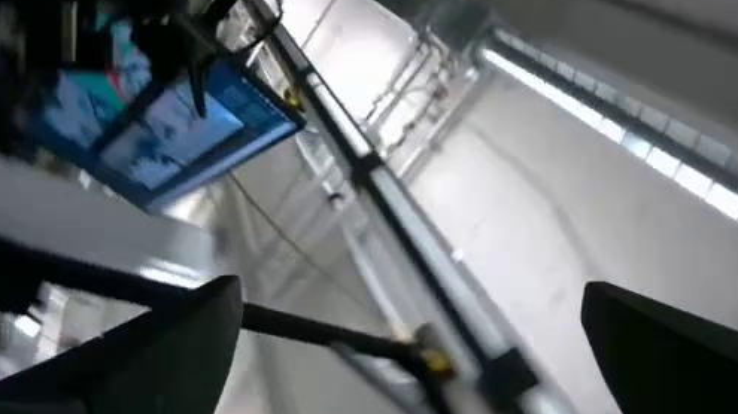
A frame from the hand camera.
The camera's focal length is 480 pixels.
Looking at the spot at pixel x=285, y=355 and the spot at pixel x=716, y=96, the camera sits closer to the spot at pixel x=716, y=96.
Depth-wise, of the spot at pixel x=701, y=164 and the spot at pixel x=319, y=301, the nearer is the spot at pixel x=701, y=164.
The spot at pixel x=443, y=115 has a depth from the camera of 3.40 m.
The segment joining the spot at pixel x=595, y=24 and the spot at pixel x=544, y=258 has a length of 1.34 m.
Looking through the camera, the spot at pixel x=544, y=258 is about 2.48 m away.
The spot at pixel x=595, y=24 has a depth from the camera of 2.68 m.
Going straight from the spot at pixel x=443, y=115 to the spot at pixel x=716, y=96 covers 1.64 m.
